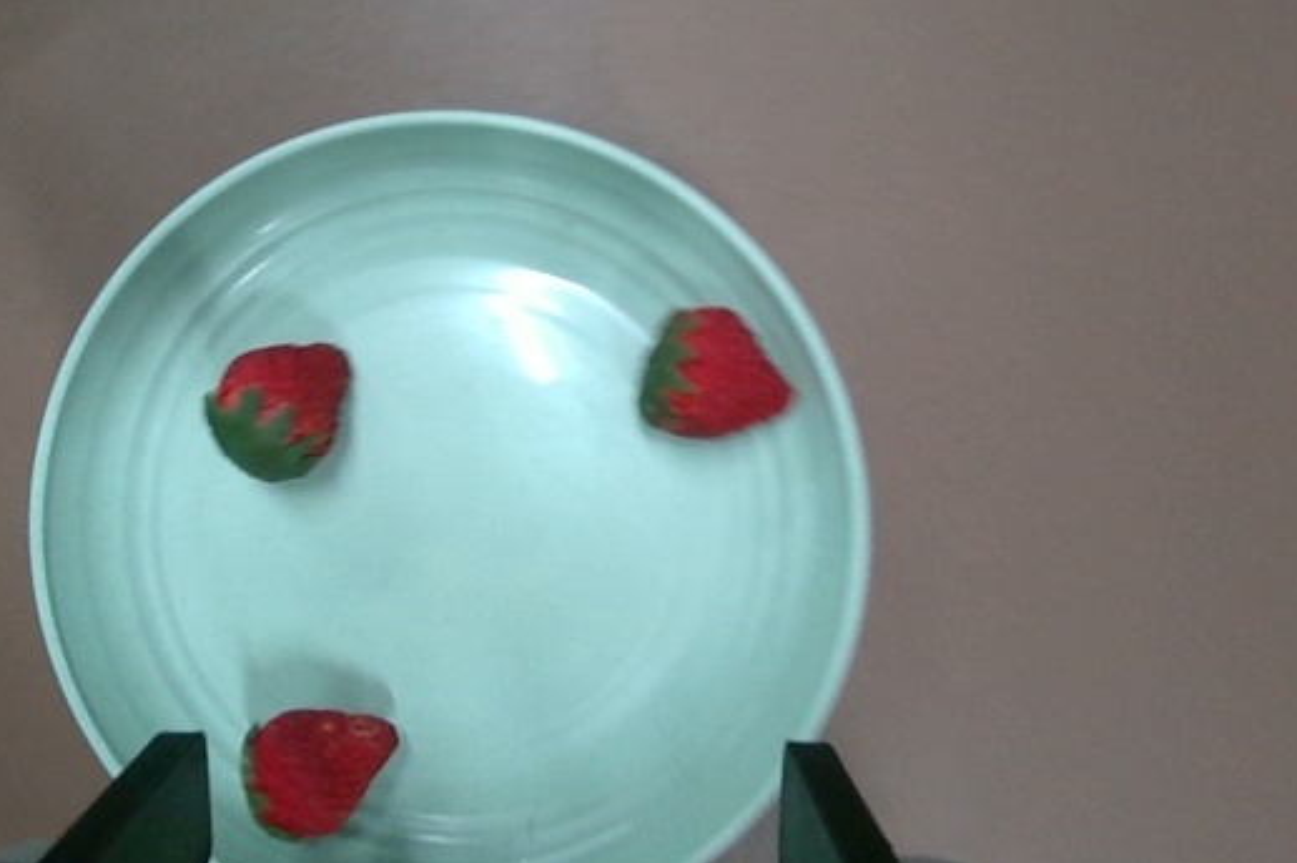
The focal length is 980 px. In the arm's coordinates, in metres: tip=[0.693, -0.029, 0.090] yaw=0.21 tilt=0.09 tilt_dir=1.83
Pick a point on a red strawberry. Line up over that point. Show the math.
Red strawberry: at (713, 385)
Going straight down, the gripper lands at: (519, 668)
Offset right in the picture: about 0.047 m
Offset up in the picture: about 0.071 m
Picture right, in the arm's axes = (cos(yaw), sin(yaw)) = (cos(0.21), sin(0.21)) = (0.978, 0.208)
Picture up, in the arm's axes = (-sin(yaw), cos(yaw)) = (-0.208, 0.978)
Move = offset right * picture right + offset up * picture up = 0.047 * (0.978, 0.208) + 0.071 * (-0.208, 0.978) = (0.031, 0.079) m
Goal = tip + move = (0.693, -0.029) + (0.031, 0.079) = (0.724, 0.050) m
Length of the move = sqrt(0.031^2 + 0.079^2) = 0.085 m
Lined up before the move (within 0.02 m)? 0.085 >= 0.02, so no
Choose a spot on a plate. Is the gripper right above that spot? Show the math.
Plate: at (595, 610)
Going straight down, the gripper lands at: (519, 668)
Offset right in the picture: about 0.019 m
Offset up in the picture: about 0.014 m
Picture right, in the arm's axes = (cos(yaw), sin(yaw)) = (cos(0.21), sin(0.21)) = (0.978, 0.208)
Picture up, in the arm's axes = (-sin(yaw), cos(yaw)) = (-0.208, 0.978)
Move = offset right * picture right + offset up * picture up = 0.019 * (0.978, 0.208) + 0.014 * (-0.208, 0.978) = (0.016, 0.018) m
Goal = tip + move = (0.693, -0.029) + (0.016, 0.018) = (0.709, -0.011) m
Length of the move = sqrt(0.016^2 + 0.018^2) = 0.024 m
Lined up (within 0.02 m)? 0.024 >= 0.02, so no
